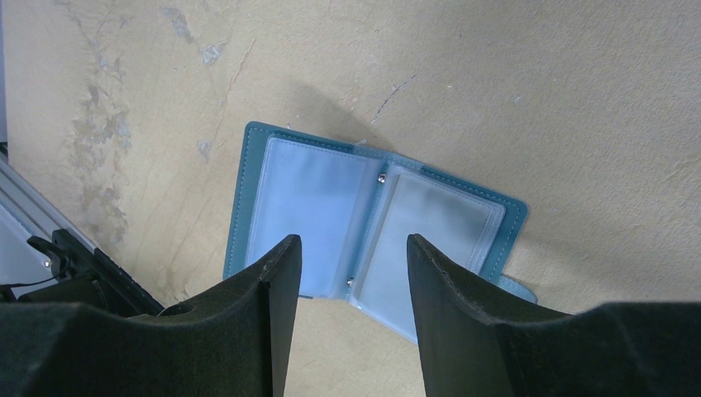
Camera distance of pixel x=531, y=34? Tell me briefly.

The photo places pixel x=531, y=34 at a depth of 6.4 in.

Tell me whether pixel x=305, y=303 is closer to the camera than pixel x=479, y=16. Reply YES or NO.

NO

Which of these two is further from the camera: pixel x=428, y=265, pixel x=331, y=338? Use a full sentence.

Of the pair pixel x=428, y=265 and pixel x=331, y=338, the one farther out is pixel x=331, y=338.

